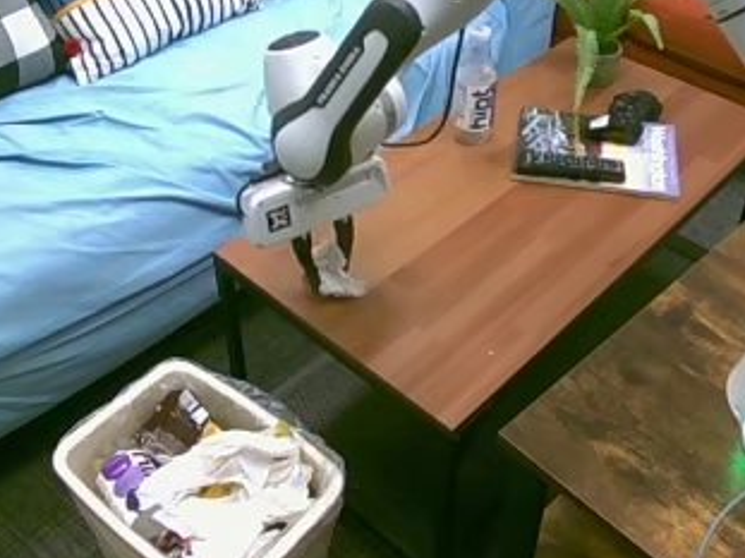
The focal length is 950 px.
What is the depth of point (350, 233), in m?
1.26
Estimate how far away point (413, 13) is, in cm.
92.2
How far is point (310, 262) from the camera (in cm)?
124.0
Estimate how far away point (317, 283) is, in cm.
125.8
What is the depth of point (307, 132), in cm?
100.7
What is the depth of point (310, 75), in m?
1.11
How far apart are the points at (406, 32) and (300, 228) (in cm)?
37.6
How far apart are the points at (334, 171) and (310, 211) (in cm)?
19.5
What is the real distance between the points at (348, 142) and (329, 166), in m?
0.04
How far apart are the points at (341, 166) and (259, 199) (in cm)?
18.1
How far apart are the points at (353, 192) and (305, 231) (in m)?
0.08
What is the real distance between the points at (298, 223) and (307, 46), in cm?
23.6
